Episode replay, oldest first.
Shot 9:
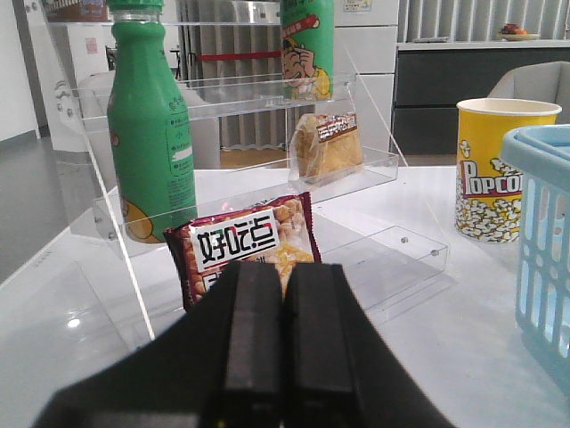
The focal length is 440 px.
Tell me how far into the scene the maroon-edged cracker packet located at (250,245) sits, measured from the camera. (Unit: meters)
0.378 meters
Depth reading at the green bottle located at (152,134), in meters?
0.353 meters
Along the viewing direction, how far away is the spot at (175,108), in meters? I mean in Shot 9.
0.358 meters
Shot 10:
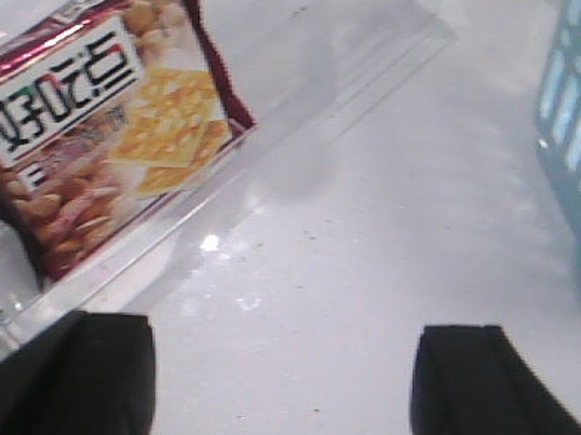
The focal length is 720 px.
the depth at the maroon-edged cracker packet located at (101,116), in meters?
0.355 meters
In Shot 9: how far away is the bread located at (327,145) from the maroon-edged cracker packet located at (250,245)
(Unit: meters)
0.167 meters
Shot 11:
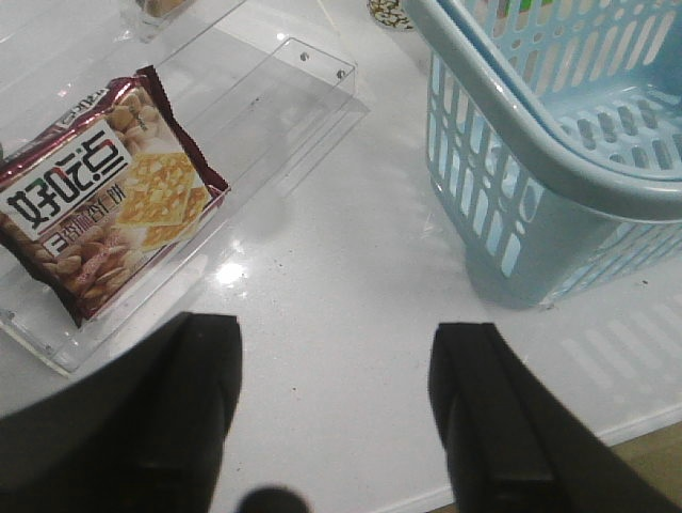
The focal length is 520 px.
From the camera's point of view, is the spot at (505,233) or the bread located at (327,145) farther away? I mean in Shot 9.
The spot at (505,233)
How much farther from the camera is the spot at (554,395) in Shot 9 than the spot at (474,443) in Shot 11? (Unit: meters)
0.265 meters
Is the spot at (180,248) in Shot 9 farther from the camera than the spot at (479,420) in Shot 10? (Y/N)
Y
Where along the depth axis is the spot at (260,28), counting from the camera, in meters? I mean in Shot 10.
0.509 meters
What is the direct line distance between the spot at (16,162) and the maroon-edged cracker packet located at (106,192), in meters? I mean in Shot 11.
0.054 meters
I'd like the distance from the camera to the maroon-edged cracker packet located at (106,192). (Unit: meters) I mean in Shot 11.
0.346 meters
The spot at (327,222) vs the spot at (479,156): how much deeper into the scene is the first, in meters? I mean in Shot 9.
0.116 meters
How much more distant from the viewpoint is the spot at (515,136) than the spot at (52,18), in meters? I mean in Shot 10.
0.103 meters
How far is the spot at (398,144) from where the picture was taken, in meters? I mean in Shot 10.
0.451 meters
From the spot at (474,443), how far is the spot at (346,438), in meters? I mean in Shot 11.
0.284 meters
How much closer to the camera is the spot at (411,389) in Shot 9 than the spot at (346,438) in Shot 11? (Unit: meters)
0.271 meters
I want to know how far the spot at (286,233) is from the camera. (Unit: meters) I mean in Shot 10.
0.420 meters
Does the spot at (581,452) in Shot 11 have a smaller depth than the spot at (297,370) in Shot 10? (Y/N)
Y
